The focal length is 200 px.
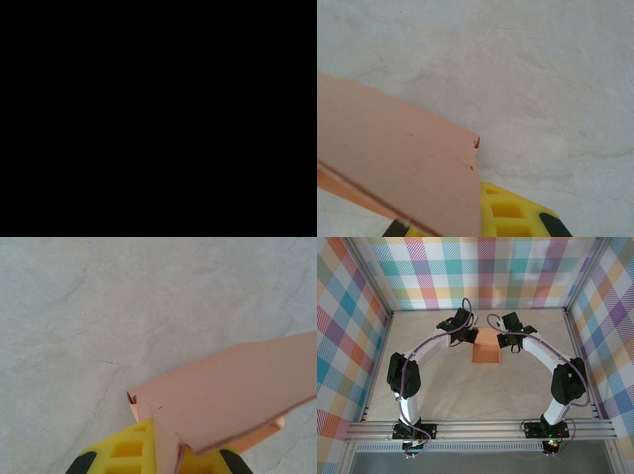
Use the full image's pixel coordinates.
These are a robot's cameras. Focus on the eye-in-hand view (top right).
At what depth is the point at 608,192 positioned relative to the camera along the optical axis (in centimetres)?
23.1

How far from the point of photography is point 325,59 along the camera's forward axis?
0.254m

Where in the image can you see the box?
[391,158]

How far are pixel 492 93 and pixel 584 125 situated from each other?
0.122 metres

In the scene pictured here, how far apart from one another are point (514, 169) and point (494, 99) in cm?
9.0

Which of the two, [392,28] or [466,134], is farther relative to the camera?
[392,28]

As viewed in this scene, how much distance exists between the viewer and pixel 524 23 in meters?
0.264

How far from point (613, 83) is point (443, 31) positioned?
23.4 centimetres

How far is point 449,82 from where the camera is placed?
250mm

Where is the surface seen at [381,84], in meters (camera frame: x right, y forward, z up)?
(-0.118, 0.249, 0.045)

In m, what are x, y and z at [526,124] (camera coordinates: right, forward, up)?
(0.066, 0.243, -0.007)

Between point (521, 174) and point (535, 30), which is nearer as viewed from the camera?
point (521, 174)

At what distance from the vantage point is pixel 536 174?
0.767ft

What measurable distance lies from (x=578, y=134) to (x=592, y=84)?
0.071 metres

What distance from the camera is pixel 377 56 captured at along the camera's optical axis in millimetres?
255

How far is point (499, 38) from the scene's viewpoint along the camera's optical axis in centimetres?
26.0

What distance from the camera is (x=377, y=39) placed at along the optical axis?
258 millimetres
